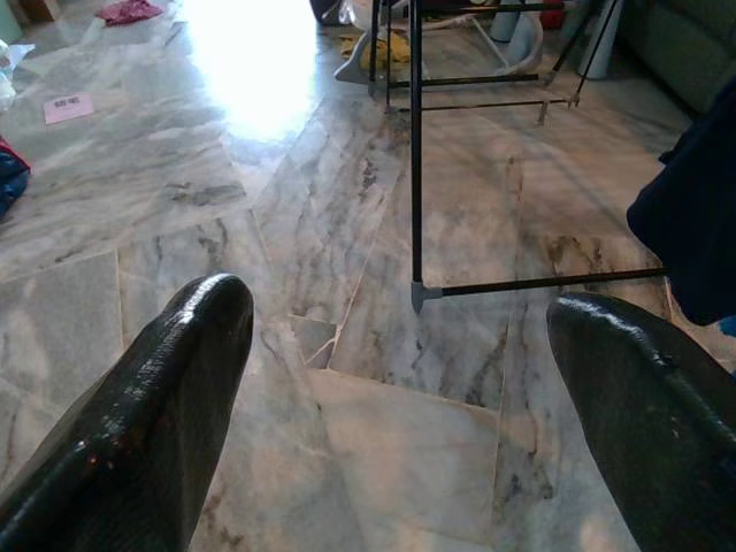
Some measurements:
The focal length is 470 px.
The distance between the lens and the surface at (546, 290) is 92.4 centimeters.
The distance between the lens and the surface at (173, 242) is 100.3 centimeters.
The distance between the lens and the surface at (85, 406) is 5.9 centimeters.
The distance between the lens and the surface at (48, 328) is 87.8 centimeters.
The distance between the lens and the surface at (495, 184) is 111.5 centimeters.
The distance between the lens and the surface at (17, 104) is 132.6 centimeters.
